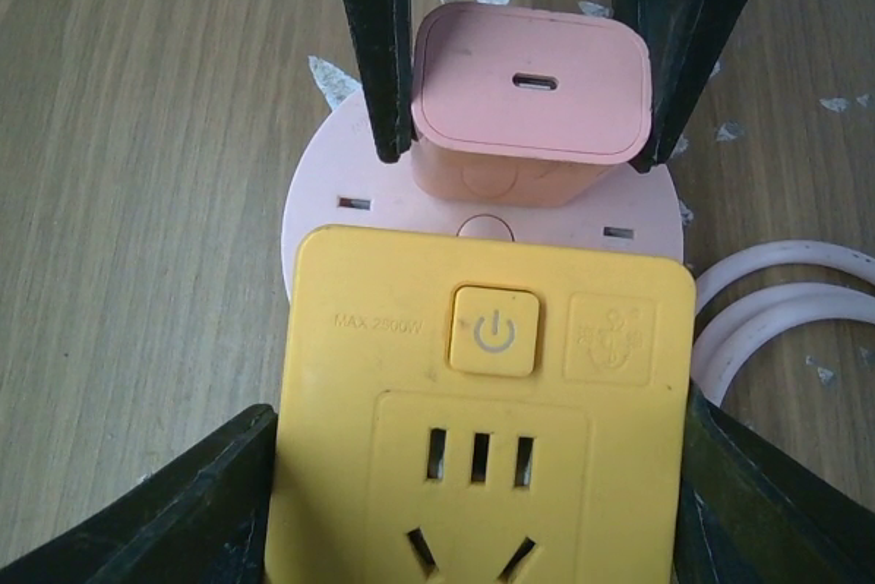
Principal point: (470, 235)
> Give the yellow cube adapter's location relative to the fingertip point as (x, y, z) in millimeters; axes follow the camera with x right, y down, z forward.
1, -8, -14
